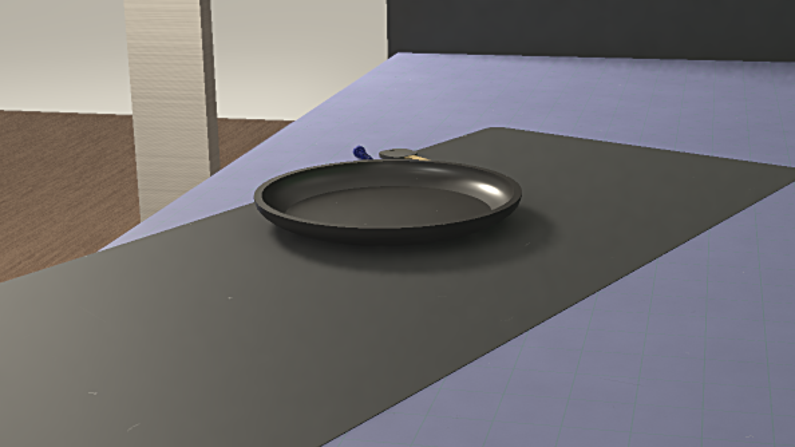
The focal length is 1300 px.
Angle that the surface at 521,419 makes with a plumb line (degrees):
90°
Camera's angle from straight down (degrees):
74°
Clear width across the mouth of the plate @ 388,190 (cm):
15.7 cm
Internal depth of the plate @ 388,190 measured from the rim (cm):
1.4 cm
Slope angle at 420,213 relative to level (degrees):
0°
